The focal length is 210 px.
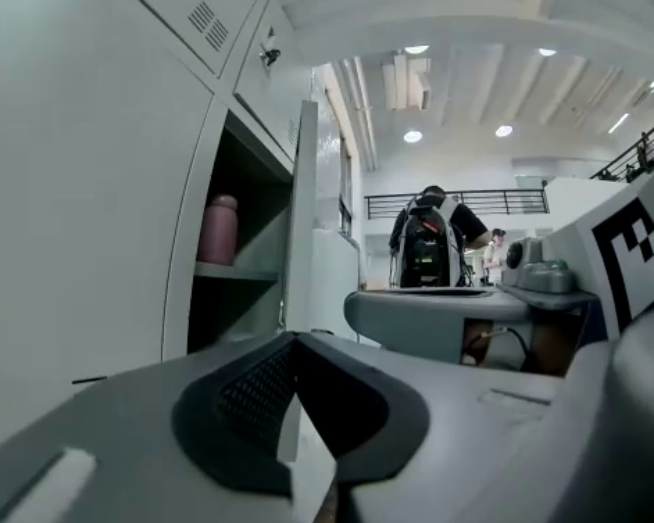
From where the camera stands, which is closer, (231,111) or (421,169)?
(231,111)

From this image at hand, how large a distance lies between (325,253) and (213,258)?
28.0cm

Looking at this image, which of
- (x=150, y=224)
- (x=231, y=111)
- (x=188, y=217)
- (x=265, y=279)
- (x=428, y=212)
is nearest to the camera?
(x=150, y=224)

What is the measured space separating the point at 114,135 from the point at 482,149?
24.485 feet

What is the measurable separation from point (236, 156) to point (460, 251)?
1.029 m

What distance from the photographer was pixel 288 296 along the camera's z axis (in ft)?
0.654

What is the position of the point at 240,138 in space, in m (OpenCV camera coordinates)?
(-0.135, -0.197, 0.280)

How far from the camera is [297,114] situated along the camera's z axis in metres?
0.448

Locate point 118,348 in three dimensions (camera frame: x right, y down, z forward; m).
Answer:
(-0.164, 0.079, 0.119)

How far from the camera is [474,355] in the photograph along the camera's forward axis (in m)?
0.087

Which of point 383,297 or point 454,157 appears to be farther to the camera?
point 454,157

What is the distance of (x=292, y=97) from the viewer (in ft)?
1.349

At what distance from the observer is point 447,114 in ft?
14.400

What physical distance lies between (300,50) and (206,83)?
51.9 centimetres

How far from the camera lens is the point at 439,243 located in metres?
0.980

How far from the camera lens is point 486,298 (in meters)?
0.089

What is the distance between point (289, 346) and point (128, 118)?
0.712 ft

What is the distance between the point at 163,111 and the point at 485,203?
6949 millimetres

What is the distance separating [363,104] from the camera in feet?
12.833

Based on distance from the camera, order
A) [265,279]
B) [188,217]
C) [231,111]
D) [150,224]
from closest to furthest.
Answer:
[150,224] → [188,217] → [231,111] → [265,279]

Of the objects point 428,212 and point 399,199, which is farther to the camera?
point 399,199

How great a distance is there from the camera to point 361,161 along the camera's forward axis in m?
5.706

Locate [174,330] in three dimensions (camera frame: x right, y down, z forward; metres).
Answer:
(-0.149, 0.075, 0.175)
